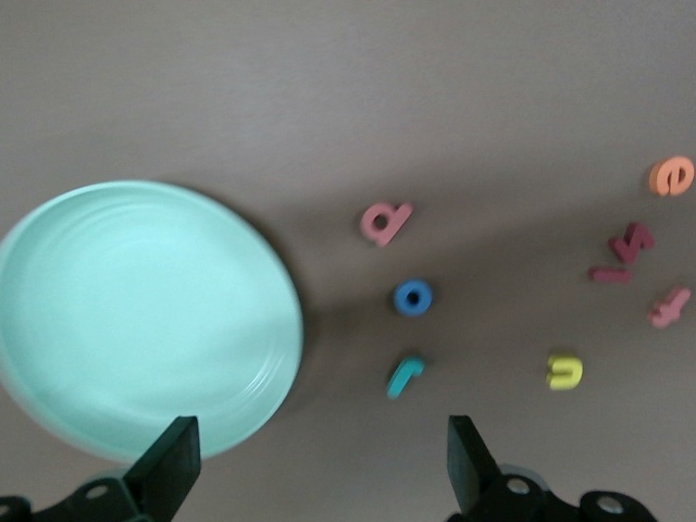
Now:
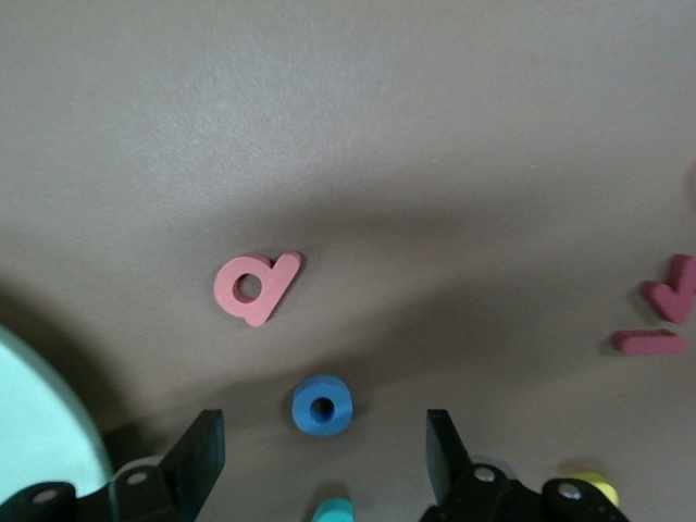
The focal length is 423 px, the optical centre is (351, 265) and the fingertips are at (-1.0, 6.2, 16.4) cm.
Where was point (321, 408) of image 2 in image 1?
[412, 299]
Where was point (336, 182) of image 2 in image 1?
[436, 164]
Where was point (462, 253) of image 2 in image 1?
[504, 211]
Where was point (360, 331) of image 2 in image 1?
[439, 253]
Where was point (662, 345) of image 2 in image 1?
[618, 277]
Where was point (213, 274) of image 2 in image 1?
[360, 213]
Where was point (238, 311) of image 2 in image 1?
[373, 236]
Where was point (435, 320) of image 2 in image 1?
[484, 250]
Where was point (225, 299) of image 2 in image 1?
[366, 228]
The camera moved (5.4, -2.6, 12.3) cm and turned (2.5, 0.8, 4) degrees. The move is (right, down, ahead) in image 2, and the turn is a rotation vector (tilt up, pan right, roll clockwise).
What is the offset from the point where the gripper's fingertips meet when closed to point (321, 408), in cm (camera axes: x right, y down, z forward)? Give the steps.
In image 1: (412, 299)
Lens distortion: small
Corrected for the turn = (412, 299) rotated by (-2.5, -0.8, -4) degrees = (409, 313)
Shift in y = 313 - 408 = -95 px
Pixels from centre = 313 - 265 = 48 px
Depth = (focal length · move down - pixels from centre · move ahead) / shift = (423 · (-2.6) - 48 · 12.3) / (-95) = (-1099.8 - 590.4) / (-95) = -1690.2 / (-95) = 17.8 cm
Right of the camera = (x - centre x) · depth / focal length = (321 - 351) · 17.8 / 423 = -1.3 cm
Down from the camera = (y - centre y) · depth / focal length = (408 - 265) · 17.8 / 423 = 6.0 cm
From the fingertips = (right, down, depth) - fingertips = (-1.3, 6.0, 17.8) - (-1.0, 6.2, 16.4) = (-0.3, -0.2, 1.4) cm
If I closed now, would that point be between the fingertips? maybe
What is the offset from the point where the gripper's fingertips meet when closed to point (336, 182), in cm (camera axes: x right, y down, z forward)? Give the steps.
In image 1: (436, 164)
Lens distortion: small
Corrected for the turn = (436, 164) rotated by (-2.5, -0.8, -4) degrees = (423, 178)
Shift in x = 423 - 336 = 87 px
Pixels from centre = 423 - 351 = 72 px
Depth = (focal length · move right - pixels from centre · move ahead) / shift = (423 · 5.4 - 72 · 12.3) / 87 = (2284.2 - 885.6) / 87 = 1398.6 / 87 = 16.1 cm
Right of the camera = (x - centre x) · depth / focal length = (336 - 351) · 16.1 / 423 = -0.6 cm
Down from the camera = (y - centre y) · depth / focal length = (182 - 265) · 16.1 / 423 = -3.2 cm
From the fingertips = (right, down, depth) - fingertips = (-0.6, -3.2, 16.1) - (-1.0, 6.2, 16.4) = (0.4, -9.4, -0.3) cm
If I closed now, would that point be between the fingertips? no
